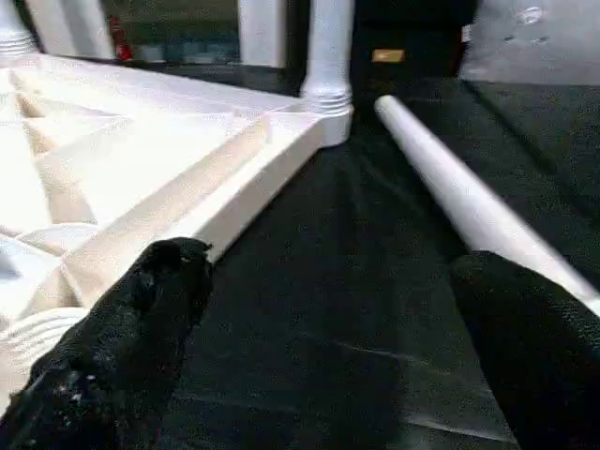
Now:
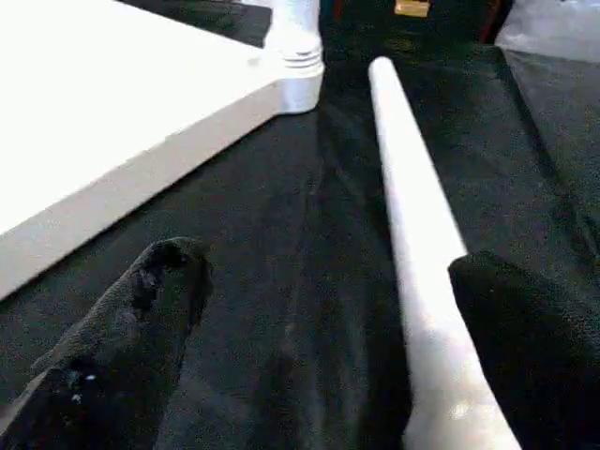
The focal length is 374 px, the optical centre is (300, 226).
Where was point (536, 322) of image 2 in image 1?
on the gripper
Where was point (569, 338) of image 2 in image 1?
on the gripper
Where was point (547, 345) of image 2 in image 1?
on the gripper
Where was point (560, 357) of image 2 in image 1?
on the gripper
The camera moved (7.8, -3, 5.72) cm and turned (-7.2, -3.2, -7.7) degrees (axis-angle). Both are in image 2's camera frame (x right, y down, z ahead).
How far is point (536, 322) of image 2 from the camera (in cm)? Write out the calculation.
In image 1: it moves with the camera, so can't triangulate
Depth ≈ 6.7 cm
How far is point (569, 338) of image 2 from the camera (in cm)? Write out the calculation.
In image 1: it moves with the camera, so can't triangulate
Depth ≈ 6.1 cm
